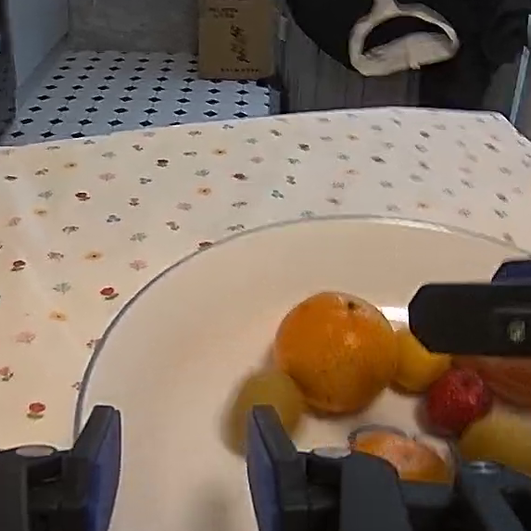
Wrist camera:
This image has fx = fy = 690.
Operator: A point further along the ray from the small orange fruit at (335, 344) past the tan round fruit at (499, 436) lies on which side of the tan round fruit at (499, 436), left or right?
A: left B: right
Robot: B
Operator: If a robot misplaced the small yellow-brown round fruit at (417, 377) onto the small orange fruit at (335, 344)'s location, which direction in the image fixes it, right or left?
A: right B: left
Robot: A
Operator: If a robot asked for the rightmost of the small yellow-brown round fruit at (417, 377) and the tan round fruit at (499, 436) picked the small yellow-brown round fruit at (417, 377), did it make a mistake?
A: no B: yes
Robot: B
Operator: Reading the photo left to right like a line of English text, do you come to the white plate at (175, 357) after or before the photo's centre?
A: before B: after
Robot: A
